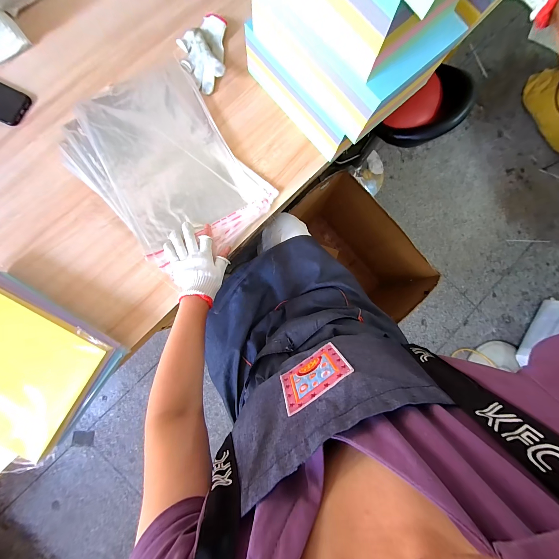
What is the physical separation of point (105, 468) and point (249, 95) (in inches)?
68.51

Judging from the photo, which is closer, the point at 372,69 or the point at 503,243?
the point at 372,69

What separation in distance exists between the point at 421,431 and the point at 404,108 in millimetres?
1066

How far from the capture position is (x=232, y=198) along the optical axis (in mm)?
531

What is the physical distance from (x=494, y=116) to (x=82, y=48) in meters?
1.93

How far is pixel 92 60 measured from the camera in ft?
1.81

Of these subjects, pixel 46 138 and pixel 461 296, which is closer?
pixel 46 138

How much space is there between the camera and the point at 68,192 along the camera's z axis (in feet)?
1.65

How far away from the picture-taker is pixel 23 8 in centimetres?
52.0

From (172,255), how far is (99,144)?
28.0 cm

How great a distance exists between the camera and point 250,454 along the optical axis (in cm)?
22.5

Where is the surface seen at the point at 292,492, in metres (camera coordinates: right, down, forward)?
(0.010, 0.164, 0.184)

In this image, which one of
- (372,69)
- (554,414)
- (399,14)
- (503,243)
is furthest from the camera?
(503,243)

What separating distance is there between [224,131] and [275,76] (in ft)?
0.50

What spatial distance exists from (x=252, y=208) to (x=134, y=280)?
29.2 cm

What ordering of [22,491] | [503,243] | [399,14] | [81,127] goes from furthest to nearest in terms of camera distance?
[503,243] > [22,491] > [81,127] > [399,14]

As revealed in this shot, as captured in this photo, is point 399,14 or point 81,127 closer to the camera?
point 399,14

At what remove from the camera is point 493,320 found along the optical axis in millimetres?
1415

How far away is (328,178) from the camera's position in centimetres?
92.0

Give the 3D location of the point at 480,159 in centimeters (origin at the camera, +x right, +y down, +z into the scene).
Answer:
(124.4, -74.1, 148.5)

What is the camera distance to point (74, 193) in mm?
504

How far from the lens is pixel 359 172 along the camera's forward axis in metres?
1.35

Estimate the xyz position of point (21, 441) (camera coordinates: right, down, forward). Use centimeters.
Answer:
(-43.1, 27.1, 40.1)
